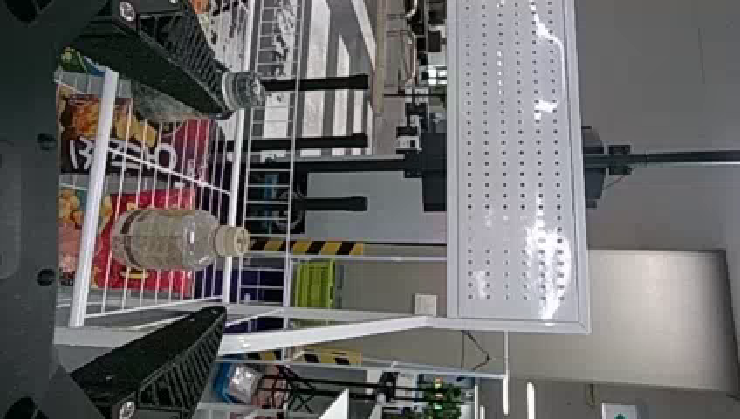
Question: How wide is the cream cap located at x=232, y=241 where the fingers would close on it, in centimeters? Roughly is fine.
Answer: Maybe 3 centimeters.

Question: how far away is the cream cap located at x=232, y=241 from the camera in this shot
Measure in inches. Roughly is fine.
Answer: Roughly 15 inches from the viewpoint.

